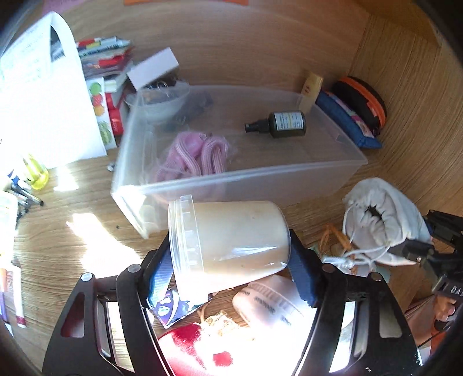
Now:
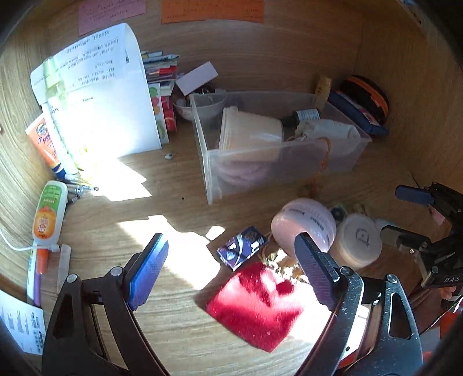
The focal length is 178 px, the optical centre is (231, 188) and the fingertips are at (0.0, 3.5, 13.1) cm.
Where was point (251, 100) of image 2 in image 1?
[220, 96]
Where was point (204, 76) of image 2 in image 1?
[161, 68]
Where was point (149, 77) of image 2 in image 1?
[93, 70]
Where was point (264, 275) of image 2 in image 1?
[199, 343]
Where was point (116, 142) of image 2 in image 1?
[57, 147]
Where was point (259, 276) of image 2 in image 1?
[193, 344]
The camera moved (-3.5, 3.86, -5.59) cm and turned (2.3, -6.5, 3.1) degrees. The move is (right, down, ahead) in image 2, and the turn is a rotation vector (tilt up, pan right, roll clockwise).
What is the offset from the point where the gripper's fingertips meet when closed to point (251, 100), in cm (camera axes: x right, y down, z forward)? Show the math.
Match in image 1: (220, 96)
Lens distortion: too large to triangulate
Estimated depth ≈ 27.3 cm
Right of the camera ≈ 3.5 cm
Down from the camera ≈ -14.9 cm
From the fingertips = (right, down, depth) - fingertips = (3.5, -14.9, 27.3) - (0.0, 3.5, 13.1) = (3.5, -18.4, 14.2) cm
Between the fingers? no
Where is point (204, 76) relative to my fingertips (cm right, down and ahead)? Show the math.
Match in image 1: (161, 68)
Lens distortion: too large to triangulate
Estimated depth ≈ 25.3 cm
Right of the camera ≈ -4.5 cm
Down from the camera ≈ -18.7 cm
From the fingertips = (right, down, depth) - fingertips = (-4.5, -18.7, 25.3) - (0.0, 3.5, 13.1) = (-4.5, -22.2, 12.2) cm
Between the fingers? no
